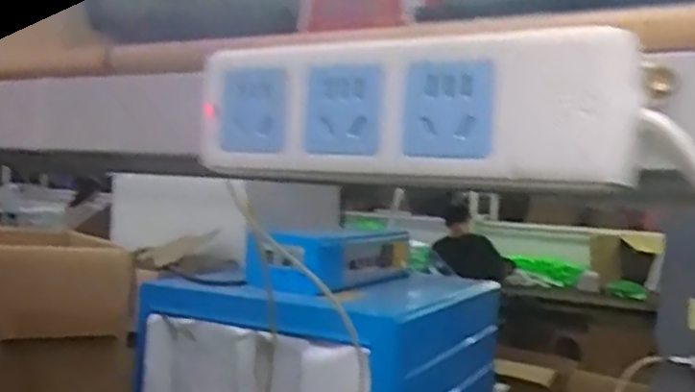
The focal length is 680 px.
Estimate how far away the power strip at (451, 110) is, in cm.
25.4
